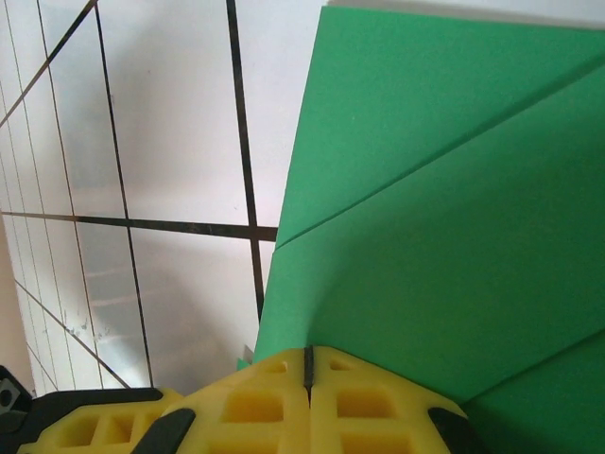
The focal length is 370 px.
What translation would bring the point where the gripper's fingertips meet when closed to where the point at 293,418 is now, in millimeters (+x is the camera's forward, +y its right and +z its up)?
(-32, -4, 3)

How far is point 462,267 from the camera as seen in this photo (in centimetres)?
6.2

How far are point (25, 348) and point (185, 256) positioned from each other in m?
0.624

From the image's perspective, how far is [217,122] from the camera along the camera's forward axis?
0.111 m

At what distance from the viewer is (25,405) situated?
13.1 centimetres

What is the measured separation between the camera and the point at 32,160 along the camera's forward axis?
319 millimetres

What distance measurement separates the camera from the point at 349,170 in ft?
0.248

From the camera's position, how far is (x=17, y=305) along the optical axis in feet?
1.887

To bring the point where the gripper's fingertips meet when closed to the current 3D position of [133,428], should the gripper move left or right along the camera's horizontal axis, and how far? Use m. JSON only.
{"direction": "left", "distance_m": 0.055}

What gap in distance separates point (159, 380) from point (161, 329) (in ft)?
0.103

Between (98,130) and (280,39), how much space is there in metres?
0.139

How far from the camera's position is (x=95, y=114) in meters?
0.186

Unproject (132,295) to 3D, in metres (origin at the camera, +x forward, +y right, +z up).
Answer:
(0.188, -0.086, -0.033)

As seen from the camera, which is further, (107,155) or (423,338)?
(107,155)

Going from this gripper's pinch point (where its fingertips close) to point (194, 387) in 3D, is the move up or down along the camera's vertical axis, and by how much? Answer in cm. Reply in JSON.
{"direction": "down", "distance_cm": 3.0}

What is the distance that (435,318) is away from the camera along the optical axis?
0.068 m

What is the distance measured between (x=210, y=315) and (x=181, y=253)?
27mm

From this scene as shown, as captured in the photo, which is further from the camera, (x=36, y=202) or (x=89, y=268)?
(x=36, y=202)

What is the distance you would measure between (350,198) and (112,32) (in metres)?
0.143

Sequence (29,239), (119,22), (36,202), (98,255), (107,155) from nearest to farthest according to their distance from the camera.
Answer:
1. (119,22)
2. (107,155)
3. (98,255)
4. (36,202)
5. (29,239)

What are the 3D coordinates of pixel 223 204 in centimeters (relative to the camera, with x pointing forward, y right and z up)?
(11.5, -2.4, 0.8)

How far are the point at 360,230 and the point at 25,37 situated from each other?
0.315m

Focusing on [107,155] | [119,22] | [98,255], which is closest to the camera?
[119,22]

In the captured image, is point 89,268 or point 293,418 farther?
point 89,268

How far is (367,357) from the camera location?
3.18 inches

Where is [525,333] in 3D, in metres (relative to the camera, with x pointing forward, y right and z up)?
(0.057, 0.035, -0.016)

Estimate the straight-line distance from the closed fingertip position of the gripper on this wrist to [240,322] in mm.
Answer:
35
